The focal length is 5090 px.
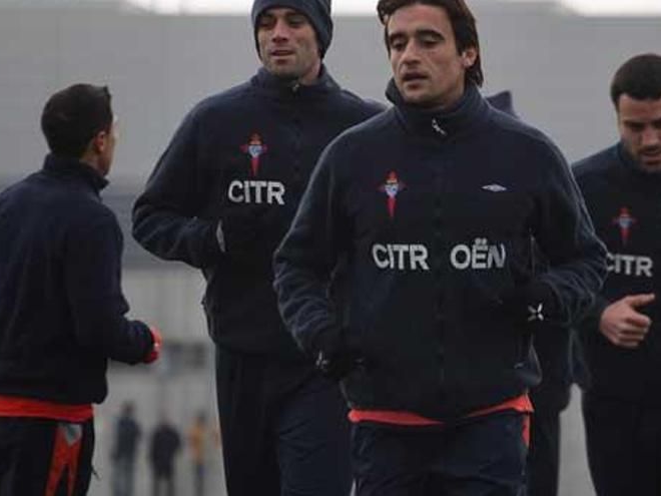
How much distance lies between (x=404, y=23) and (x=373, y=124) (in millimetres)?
394

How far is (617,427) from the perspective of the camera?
60.9 ft

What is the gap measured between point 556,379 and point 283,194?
323cm

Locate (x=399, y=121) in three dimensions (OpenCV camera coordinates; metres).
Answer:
(0.19, -0.35, 14.14)

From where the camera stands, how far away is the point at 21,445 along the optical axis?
16570 millimetres

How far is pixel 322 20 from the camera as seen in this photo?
17001 millimetres

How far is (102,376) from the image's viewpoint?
16.8 metres

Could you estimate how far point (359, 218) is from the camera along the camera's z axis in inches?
551

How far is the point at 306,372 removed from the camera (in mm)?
16470

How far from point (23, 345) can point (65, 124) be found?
0.80 metres

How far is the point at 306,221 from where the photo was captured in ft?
46.5

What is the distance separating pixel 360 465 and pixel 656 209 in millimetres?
4624

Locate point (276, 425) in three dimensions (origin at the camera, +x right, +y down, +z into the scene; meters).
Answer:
(-0.17, 0.58, 16.58)

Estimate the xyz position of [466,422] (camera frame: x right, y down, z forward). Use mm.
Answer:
(368, 473, 13810)

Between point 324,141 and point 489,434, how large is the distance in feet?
10.5

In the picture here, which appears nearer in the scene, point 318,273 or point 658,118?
point 318,273

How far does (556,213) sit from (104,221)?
2.58m

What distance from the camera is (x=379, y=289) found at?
13.9 m

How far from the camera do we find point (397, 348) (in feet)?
45.3

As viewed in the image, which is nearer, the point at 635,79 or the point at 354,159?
the point at 354,159

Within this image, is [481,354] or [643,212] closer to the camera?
[481,354]
